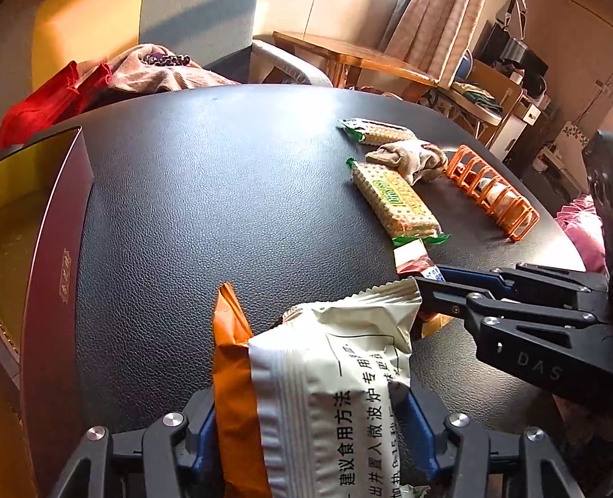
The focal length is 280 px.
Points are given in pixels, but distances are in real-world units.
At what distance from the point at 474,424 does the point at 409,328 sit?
0.04 metres

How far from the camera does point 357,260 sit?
0.649 feet

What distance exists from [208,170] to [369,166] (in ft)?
0.48

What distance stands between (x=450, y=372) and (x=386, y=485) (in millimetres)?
114

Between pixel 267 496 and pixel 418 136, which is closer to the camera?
pixel 267 496

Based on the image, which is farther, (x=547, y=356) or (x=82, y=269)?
(x=82, y=269)

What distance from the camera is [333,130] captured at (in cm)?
33.7

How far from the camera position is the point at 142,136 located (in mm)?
259

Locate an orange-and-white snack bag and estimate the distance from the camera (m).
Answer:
[317,409], 0.071 m

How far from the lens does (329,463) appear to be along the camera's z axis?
0.212 feet

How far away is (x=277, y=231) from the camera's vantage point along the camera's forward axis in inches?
7.86

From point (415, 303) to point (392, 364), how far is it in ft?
0.08

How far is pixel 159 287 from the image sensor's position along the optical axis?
15.2cm

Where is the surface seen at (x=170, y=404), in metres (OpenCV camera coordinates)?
(-0.068, 0.073, 0.111)

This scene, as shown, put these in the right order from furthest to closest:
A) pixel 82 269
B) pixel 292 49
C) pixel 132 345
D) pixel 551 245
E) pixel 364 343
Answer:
pixel 292 49, pixel 551 245, pixel 82 269, pixel 132 345, pixel 364 343

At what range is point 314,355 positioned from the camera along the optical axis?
0.08 meters

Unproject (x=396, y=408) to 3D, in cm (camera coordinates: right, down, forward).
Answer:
(3.2, 5.6, 8.5)

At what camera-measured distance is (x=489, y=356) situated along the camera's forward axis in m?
0.08
